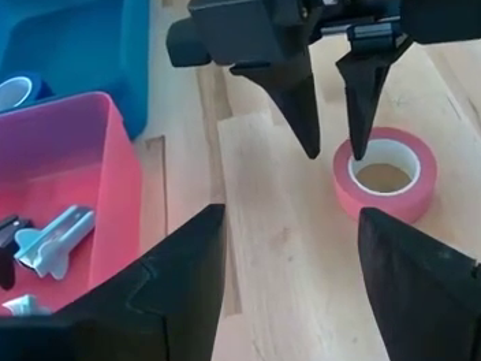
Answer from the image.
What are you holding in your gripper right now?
Nothing, it's empty.
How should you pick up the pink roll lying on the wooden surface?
Close your fingers gently on opposite outer sides of the roll, then lift it straight up.
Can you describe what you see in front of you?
A pink roll of tape lies flat on a light wooden surface, with a second black gripper reaching in from the top. On the left are a pink bin with a few small items in it, including a light blue one, and a blue bin with a blue roll. The dark fingers of your own gripper are visible at the bottom.
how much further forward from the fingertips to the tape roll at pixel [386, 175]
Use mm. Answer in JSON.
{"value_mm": 170}
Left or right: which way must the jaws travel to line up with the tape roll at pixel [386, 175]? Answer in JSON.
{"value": "right"}
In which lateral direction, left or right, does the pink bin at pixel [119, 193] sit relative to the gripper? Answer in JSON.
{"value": "left"}
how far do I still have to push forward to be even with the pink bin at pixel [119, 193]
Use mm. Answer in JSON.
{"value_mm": 158}
